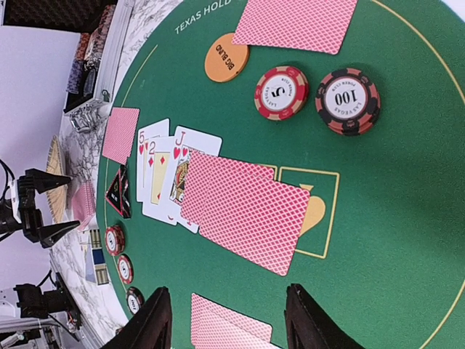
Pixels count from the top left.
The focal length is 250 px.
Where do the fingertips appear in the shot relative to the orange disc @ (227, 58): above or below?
The fingertips appear below the orange disc @ (227, 58) in the shot.

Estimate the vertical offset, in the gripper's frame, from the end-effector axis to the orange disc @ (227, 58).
Move 8.8 centimetres up.

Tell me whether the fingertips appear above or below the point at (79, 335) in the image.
The fingertips appear above the point at (79, 335) in the image.

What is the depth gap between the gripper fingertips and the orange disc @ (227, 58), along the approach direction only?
16.8 centimetres ahead.

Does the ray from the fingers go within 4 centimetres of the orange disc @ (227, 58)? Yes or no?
No.

